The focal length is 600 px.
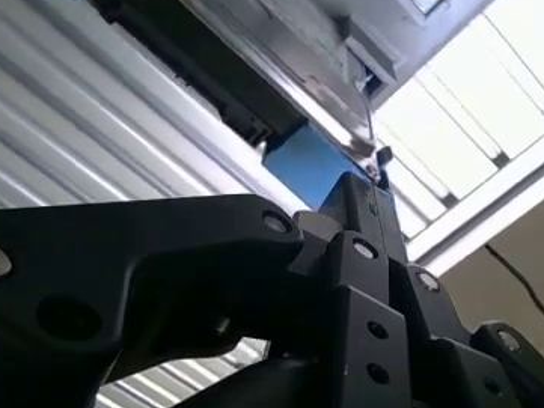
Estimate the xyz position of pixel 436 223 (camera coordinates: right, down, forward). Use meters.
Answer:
(0.103, 0.012, 0.366)

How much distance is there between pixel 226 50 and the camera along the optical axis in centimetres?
17.3

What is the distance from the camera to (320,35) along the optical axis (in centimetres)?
25.0

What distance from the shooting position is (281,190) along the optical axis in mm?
367

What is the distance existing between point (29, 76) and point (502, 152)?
27.1 centimetres

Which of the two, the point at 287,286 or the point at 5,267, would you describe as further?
the point at 287,286

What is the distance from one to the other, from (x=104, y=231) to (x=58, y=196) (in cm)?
31.3

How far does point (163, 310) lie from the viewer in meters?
0.097

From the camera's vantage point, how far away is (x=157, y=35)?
0.173 m

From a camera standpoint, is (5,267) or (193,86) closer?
(5,267)

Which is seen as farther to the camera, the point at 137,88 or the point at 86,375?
the point at 137,88

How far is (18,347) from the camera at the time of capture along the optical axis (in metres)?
0.067

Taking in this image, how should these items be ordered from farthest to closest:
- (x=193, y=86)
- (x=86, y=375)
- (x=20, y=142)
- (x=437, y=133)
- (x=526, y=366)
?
(x=20, y=142), (x=437, y=133), (x=193, y=86), (x=526, y=366), (x=86, y=375)

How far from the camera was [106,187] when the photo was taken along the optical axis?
0.377 meters

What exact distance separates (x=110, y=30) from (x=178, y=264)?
0.266 meters

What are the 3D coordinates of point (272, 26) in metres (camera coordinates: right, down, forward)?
(0.000, -0.059, 0.202)

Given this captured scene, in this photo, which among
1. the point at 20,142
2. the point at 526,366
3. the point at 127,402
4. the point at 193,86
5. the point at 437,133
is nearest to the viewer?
the point at 526,366

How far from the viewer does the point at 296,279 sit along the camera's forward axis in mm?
108

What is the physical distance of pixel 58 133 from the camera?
0.362 m

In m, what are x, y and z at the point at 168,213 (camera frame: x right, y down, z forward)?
(-0.017, 0.002, 0.099)

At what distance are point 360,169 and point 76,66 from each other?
0.215 metres
